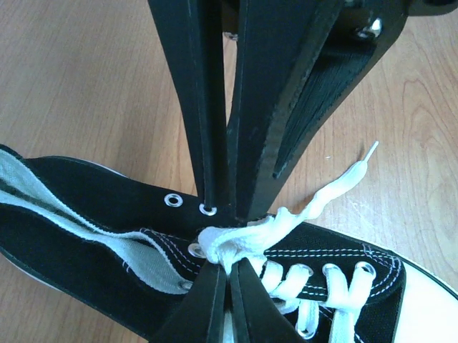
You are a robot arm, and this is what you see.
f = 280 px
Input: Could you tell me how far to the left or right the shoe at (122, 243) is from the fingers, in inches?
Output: Left by 1.7 inches.
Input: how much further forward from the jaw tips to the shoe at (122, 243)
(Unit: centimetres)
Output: Roughly 2.0 centimetres.
